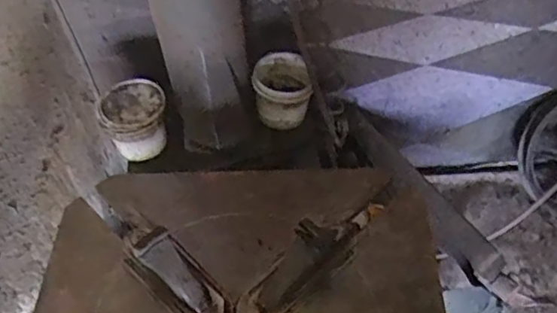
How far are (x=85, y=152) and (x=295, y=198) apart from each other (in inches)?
27.71

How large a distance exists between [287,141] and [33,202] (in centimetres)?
52.3

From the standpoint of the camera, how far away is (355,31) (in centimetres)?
141.1

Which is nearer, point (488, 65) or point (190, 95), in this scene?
point (190, 95)

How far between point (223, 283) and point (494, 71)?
42.38 inches

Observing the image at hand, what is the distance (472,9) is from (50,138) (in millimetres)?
1011

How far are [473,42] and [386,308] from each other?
0.921 m

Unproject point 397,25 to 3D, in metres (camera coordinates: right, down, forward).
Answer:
(0.294, -0.321, 1.413)

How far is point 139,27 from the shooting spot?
1.308 meters

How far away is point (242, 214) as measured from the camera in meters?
0.902

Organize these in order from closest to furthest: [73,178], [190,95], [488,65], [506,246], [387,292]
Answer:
[387,292], [190,95], [73,178], [488,65], [506,246]

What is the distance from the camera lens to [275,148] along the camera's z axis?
1.238 m

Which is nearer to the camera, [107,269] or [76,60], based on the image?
[107,269]

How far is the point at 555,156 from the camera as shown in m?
1.727

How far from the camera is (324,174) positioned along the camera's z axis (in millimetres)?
945

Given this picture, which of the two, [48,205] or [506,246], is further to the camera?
[506,246]

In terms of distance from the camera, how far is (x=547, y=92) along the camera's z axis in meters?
1.646

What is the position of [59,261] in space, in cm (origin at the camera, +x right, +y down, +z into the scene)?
(-32.8, 15.7, 85.8)

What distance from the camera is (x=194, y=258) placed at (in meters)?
0.860

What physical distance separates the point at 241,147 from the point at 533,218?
1.036m

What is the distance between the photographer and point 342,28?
1402 mm

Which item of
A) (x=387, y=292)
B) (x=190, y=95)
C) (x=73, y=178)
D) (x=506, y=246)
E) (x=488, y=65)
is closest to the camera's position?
(x=387, y=292)

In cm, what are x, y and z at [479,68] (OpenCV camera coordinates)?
(54.3, -23.7, 155.3)
